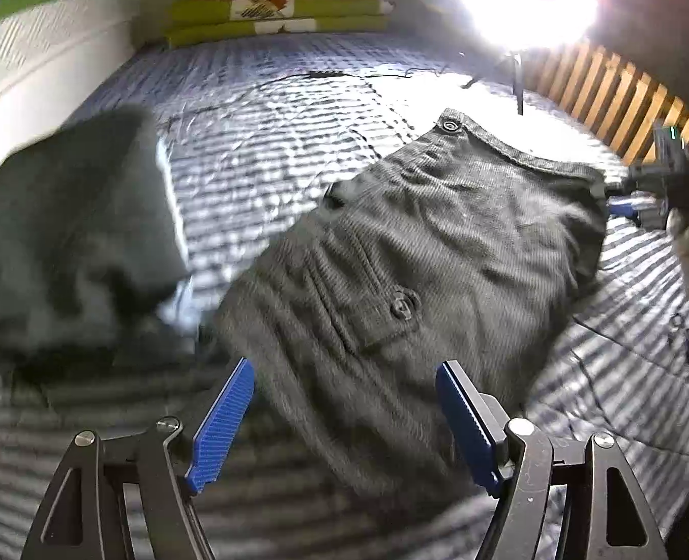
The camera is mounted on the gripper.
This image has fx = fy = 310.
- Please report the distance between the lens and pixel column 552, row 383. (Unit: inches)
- 10.2 inches
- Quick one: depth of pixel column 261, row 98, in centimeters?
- 56.7 centimeters
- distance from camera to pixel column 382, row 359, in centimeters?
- 22.8 centimeters
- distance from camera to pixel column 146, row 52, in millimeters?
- 968 millimeters
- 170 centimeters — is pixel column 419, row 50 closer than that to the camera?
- yes
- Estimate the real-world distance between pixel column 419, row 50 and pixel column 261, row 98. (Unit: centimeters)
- 74.3 centimeters
